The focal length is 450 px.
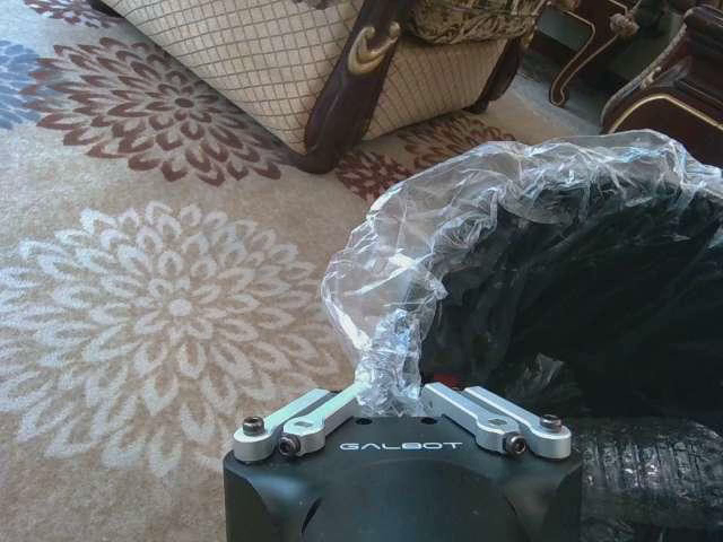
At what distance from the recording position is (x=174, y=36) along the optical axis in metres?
0.922

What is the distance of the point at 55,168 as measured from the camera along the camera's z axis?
2.340 ft

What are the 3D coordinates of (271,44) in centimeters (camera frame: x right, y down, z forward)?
(-16.6, -42.2, 80.1)

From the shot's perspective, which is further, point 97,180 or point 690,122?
point 97,180

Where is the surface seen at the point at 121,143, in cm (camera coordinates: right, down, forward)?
(-44.2, -24.4, 80.8)

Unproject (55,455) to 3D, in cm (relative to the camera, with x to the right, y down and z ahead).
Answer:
(-31.2, 18.1, 44.8)

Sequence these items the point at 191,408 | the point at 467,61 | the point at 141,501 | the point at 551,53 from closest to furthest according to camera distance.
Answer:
the point at 141,501, the point at 191,408, the point at 467,61, the point at 551,53

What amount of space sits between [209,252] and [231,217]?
0.095 metres

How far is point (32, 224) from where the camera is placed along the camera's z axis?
2.061ft

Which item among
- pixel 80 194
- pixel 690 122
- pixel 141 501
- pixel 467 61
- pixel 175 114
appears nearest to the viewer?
pixel 141 501

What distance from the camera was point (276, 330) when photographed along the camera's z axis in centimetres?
64.1

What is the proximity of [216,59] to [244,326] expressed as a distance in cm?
57.4

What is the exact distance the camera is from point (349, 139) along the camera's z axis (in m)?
0.928

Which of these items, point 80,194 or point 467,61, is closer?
point 80,194

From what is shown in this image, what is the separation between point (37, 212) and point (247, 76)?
0.435 meters

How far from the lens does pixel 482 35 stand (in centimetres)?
100.1

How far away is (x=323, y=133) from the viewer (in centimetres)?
84.8

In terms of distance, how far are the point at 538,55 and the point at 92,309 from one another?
262.3cm

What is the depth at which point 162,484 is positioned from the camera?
460 mm

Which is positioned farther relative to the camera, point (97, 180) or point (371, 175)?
point (371, 175)

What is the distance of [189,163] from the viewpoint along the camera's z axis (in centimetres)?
83.5

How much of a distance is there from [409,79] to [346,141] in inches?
8.64

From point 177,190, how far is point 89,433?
44.0 cm
